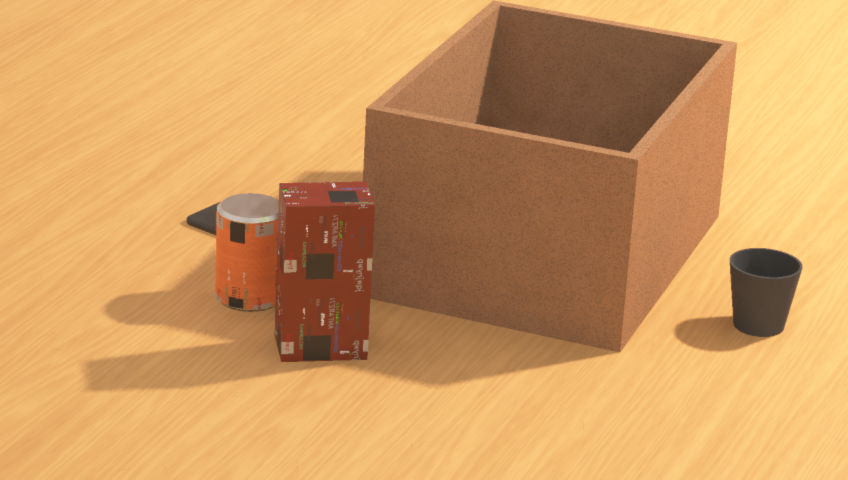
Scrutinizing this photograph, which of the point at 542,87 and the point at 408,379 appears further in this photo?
the point at 542,87

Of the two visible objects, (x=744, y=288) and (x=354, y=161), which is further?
(x=354, y=161)

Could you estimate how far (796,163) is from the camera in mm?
3190

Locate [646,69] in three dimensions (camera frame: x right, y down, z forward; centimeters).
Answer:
(26.0, -19.9, 297.2)

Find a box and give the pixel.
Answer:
(324, 271)

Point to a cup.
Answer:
(762, 289)

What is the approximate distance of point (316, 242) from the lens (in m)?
2.568

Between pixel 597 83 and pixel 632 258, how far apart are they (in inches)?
16.02

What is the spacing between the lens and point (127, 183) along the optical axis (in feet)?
9.915

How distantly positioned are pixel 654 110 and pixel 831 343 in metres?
0.407

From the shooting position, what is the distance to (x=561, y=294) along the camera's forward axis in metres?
2.680

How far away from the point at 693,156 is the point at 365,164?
15.08 inches

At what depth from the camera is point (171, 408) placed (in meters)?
2.515

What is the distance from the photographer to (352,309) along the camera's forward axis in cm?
260.6

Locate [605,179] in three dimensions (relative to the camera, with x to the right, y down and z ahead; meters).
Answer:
(0.187, -0.062, 2.611)

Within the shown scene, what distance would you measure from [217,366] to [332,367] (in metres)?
0.118

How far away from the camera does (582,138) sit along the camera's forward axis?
9.957 feet

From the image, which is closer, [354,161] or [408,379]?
[408,379]

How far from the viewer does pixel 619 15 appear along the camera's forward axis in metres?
3.675
